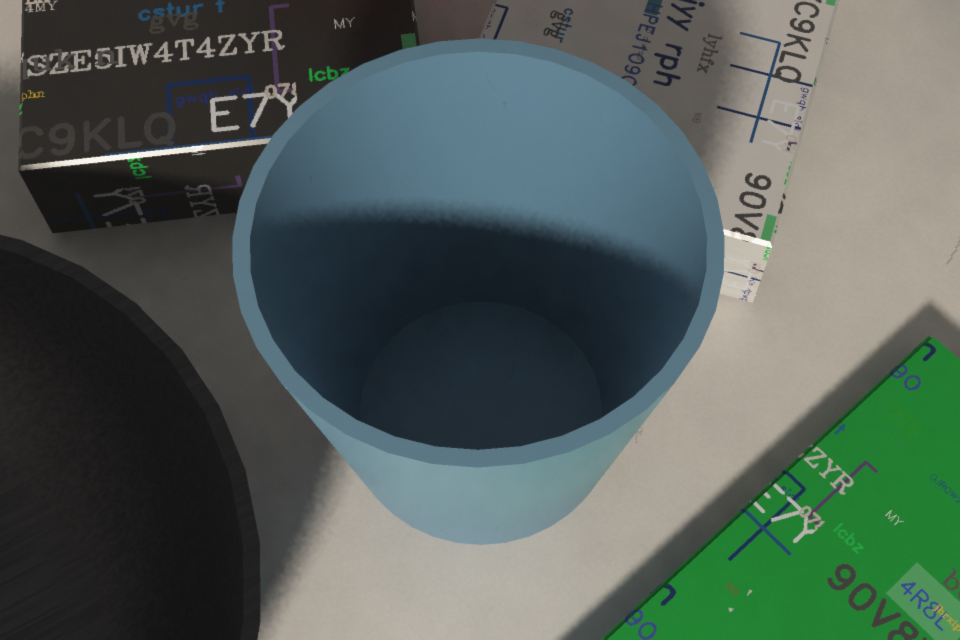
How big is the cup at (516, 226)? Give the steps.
Actual span ~ 8.4 cm
Endpoints: (318, 426), (646, 97)
Apparent span = sqrt((646 - 318)**2 + (426 - 97)**2) = 465 px
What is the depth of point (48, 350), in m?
0.293
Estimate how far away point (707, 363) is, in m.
0.319
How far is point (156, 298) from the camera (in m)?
0.328
